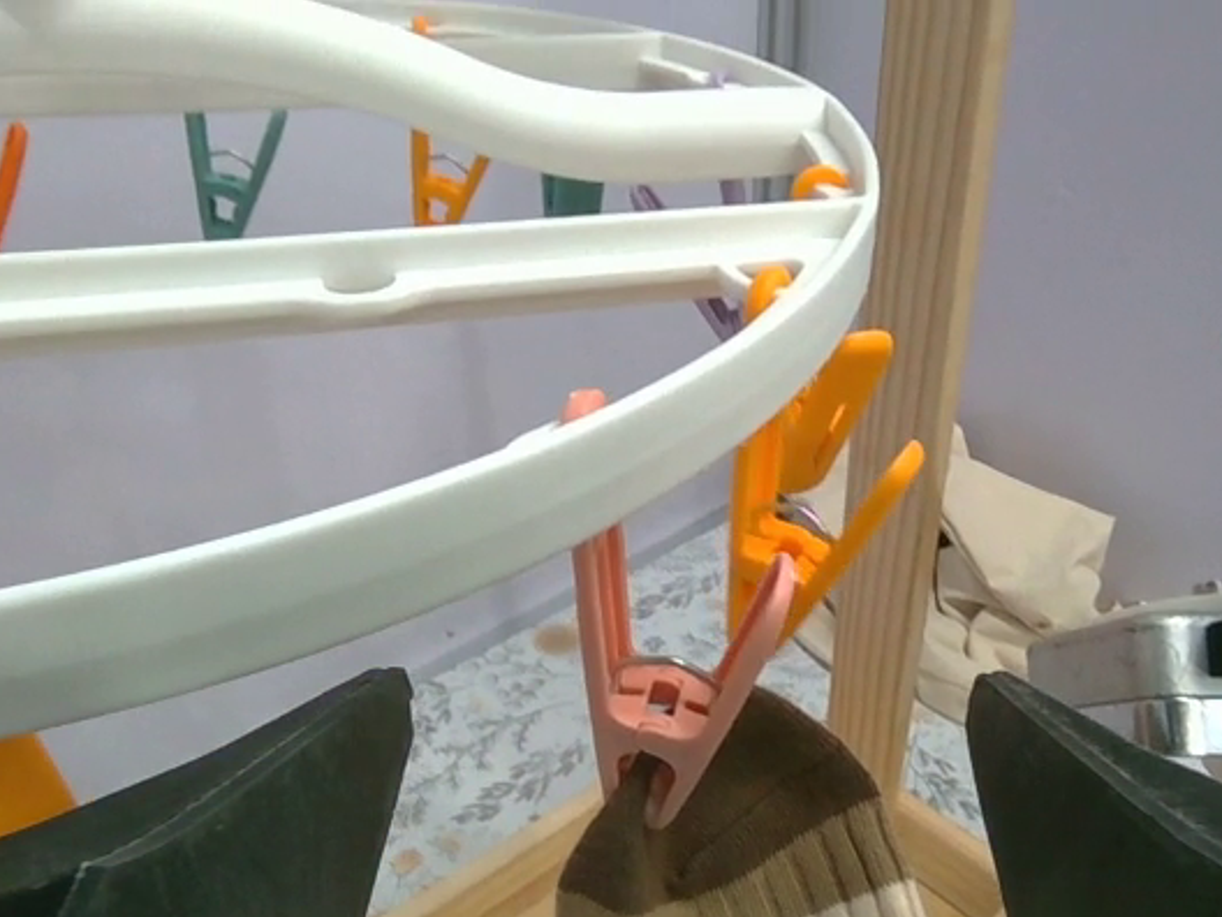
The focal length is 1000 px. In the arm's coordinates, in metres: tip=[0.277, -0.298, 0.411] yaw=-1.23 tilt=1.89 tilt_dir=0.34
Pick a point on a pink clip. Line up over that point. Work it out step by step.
Pink clip: pixel (656, 702)
Spot straight below the gripper: (691, 751)
Error right in the picture ≈ -0.006 m
Error up in the picture ≈ 0.006 m
Picture right, in the arm's axes = (cos(yaw), sin(yaw)) = (cos(-1.23), sin(-1.23)) = (0.334, -0.942)
Picture up, in the arm's axes = (-sin(yaw), cos(yaw)) = (0.942, 0.334)
Move = error right * picture right + error up * picture up = -0.006 * (0.334, -0.942) + 0.006 * (0.942, 0.334) = (0.004, 0.008) m
Goal = tip + move = (0.277, -0.298) + (0.004, 0.008) = (0.281, -0.290) m
Length of the move = sqrt(0.004^2 + 0.008^2) = 0.009 m
Already lined up (within 0.02 m)? 0.009 < 0.02, so yes
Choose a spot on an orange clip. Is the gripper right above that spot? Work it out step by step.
Orange clip: pixel (808, 461)
Spot straight below the gripper: (691, 751)
Error right in the picture ≈ 0.022 m
Error up in the picture ≈ 0.060 m
Picture right, in the arm's axes = (cos(yaw), sin(yaw)) = (cos(-1.23), sin(-1.23)) = (0.334, -0.942)
Picture up, in the arm's axes = (-sin(yaw), cos(yaw)) = (0.942, 0.334)
Move = error right * picture right + error up * picture up = 0.022 * (0.334, -0.942) + 0.060 * (0.942, 0.334) = (0.064, -0.001) m
Goal = tip + move = (0.277, -0.298) + (0.064, -0.001) = (0.341, -0.299) m
Length of the move = sqrt(0.064^2 + (-0.001)^2) = 0.064 m
Lined up (within 0.02 m)? 0.064 >= 0.02, so no
